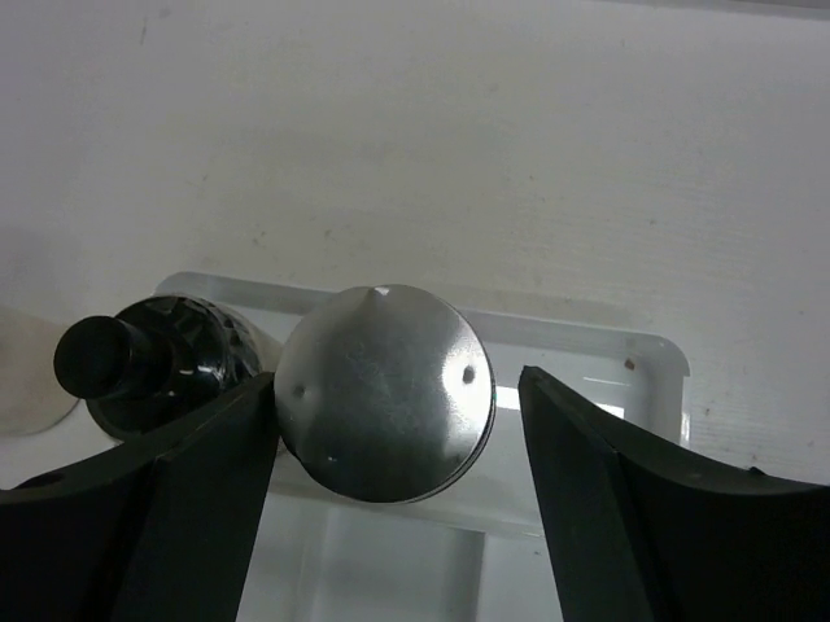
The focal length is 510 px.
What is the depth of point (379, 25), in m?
0.35
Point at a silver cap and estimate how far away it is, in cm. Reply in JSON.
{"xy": [384, 385], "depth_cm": 13.0}
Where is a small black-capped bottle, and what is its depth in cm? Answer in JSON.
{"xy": [151, 363], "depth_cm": 15.7}
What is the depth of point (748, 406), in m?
0.27
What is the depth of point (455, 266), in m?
0.30
